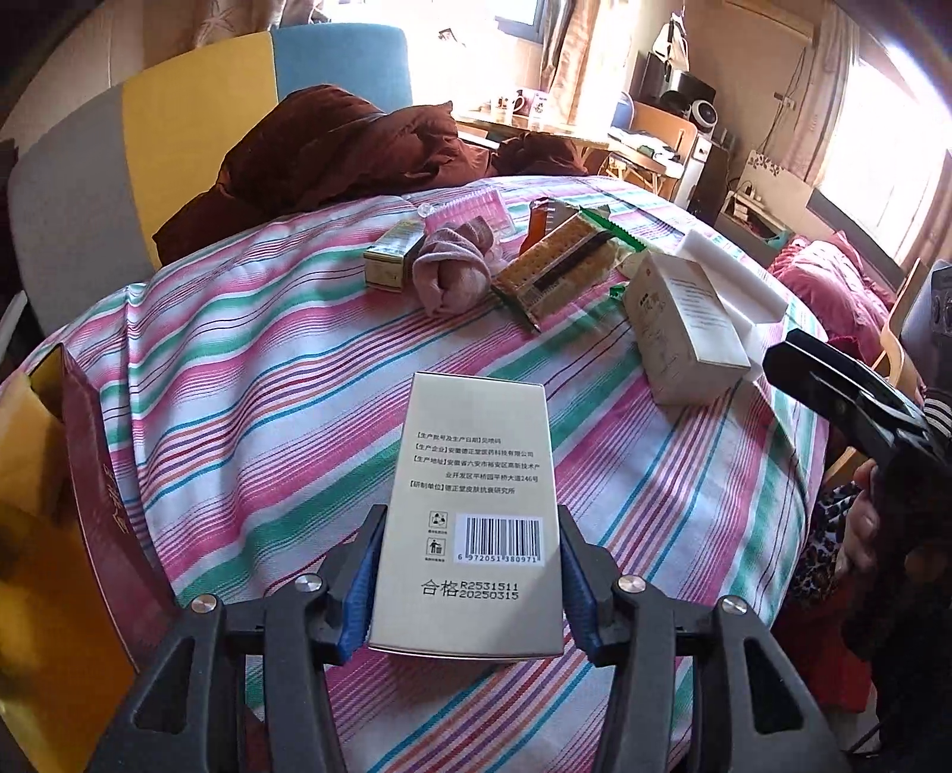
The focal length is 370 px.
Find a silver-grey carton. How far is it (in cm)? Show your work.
Pixel: (476, 476)
Opposite edges: (386, 511), (558, 523)
Size in pixels = sqrt((558 - 386)^2 + (523 - 511)^2) = 172 px
Actual size: about 4.6 cm
Distance from the camera = focal length * actual size / size in pixels = 370 * 4.6 / 172 = 9.9 cm
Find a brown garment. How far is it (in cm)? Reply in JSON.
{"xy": [332, 148], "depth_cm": 28.4}
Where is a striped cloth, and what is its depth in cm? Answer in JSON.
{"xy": [268, 368], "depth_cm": 18.2}
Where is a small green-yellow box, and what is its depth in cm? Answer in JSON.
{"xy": [393, 256], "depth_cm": 23.1}
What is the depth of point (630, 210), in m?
0.470
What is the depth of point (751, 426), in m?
0.210
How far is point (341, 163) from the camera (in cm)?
29.4
